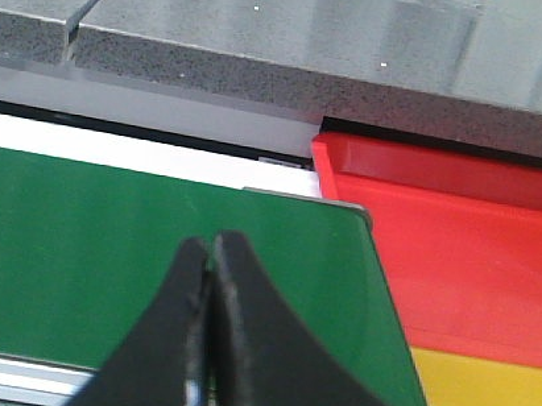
distance from fingertips to the yellow tray at (529, 388): 304 millimeters
